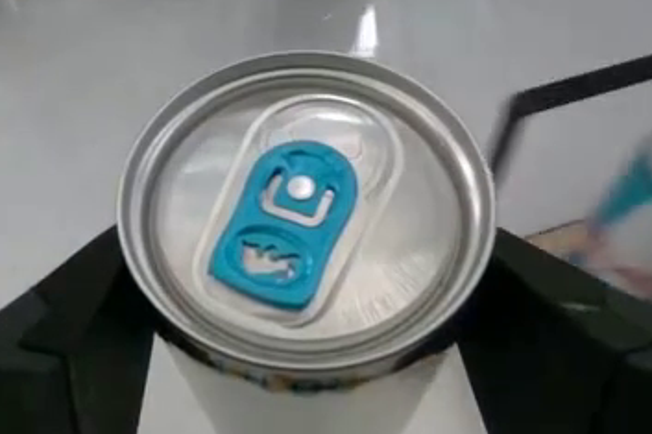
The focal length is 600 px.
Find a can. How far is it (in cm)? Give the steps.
Pixel: (307, 198)
Edge pixels: (168, 342), (487, 172)
Size in the image = sqrt((487 - 168)^2 + (342 - 172)^2) = 361 px
Physical size ≈ 4.8 cm
Distance = focal length * physical size / size in the image = 600 * 4.8 / 361 = 8.0 cm
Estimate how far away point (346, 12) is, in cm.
52.8
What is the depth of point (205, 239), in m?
0.078
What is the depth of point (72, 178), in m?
0.452
